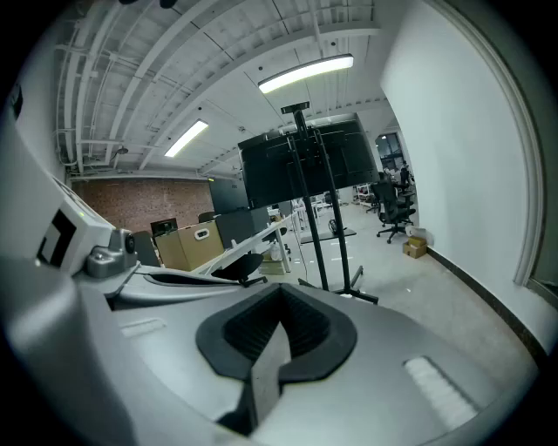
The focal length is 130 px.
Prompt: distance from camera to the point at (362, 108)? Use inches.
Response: The depth is 84.1 inches.

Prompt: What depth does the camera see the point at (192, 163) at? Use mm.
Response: It's roughly 3124 millimetres from the lens.

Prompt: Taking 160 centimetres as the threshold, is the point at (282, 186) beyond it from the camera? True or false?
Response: false

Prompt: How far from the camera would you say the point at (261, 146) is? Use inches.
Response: 43.3 inches or so.

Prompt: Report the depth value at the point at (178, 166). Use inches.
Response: Roughly 116.9 inches from the viewpoint.

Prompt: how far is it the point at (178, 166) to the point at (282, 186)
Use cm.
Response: About 364.9 centimetres, straight-line.

